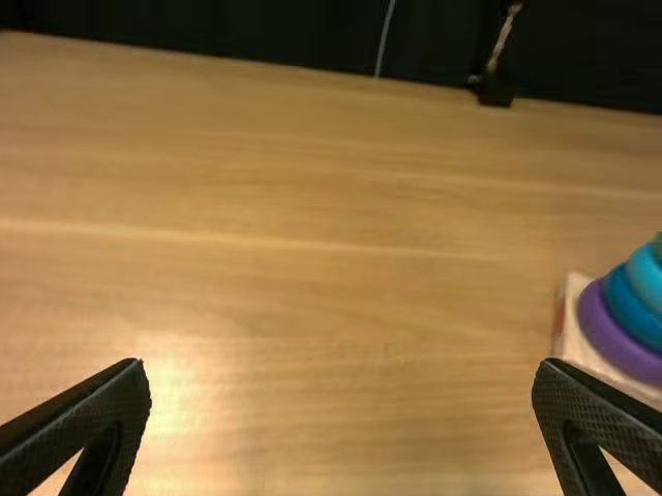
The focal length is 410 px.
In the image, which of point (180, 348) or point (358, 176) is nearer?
point (180, 348)

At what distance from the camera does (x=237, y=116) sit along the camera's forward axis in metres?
0.433

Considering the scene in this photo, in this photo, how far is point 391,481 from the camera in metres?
0.192

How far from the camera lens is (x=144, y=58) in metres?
0.510

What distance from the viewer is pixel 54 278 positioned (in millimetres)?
249

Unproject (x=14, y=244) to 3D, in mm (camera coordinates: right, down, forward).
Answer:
(-211, -1, 264)

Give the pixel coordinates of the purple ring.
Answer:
(615, 339)

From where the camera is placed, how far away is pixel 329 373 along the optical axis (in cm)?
22.9

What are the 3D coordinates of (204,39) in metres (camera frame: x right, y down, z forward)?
(-0.179, -0.284, 0.552)

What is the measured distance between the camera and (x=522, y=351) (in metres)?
0.259

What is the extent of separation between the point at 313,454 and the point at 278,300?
0.319 ft

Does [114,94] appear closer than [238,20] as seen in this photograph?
Yes

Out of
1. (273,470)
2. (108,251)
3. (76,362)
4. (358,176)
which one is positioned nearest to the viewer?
(273,470)

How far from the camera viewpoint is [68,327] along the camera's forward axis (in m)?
0.227

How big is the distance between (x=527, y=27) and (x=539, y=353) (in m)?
0.503

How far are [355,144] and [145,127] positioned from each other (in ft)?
0.683

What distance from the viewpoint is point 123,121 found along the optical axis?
394mm

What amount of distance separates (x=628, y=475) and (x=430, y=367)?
0.616 feet
